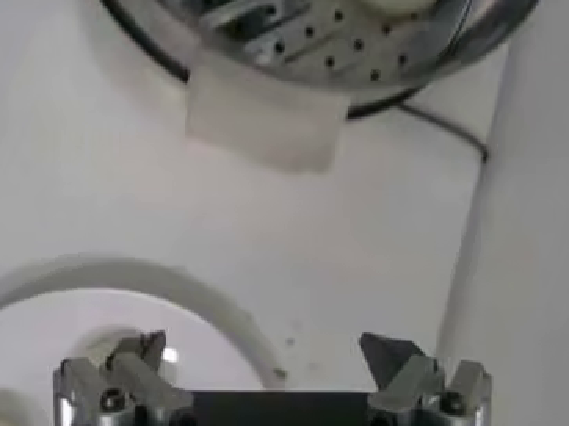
distance from camera to pixel (413, 38)? Measure in centimeters.
=> The distance between the camera and pixel (413, 38) comes out to 35.8 cm.
I want to know how far pixel (44, 102) is from the camera. Measure in centimeters.
=> The camera sees pixel (44, 102) at a depth of 40.9 cm.
Pixel (430, 44) is how far from the camera? Measure in centimeters.
=> Measured from the camera, pixel (430, 44) is 36.0 cm away.
Distance, pixel (430, 44) to pixel (389, 229)? Measure in centimeters.
=> The distance separating pixel (430, 44) and pixel (389, 229) is roughly 19.8 cm.
